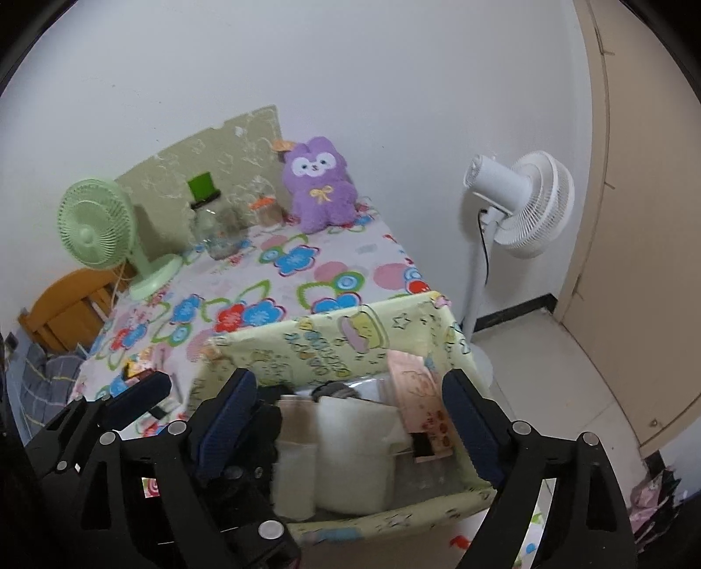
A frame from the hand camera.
viewer distance to the surface at (281,303): 38.3 cm.
depth of the surface at (440,180): 65.8 cm.
depth margin the surface at (185,179) over the surface at (244,354): 32.1 cm.
Euclidean the surface at (281,303)–the surface at (466,84): 69.9 cm.
depth diff the surface at (466,84) - the surface at (167,348): 12.6 cm.
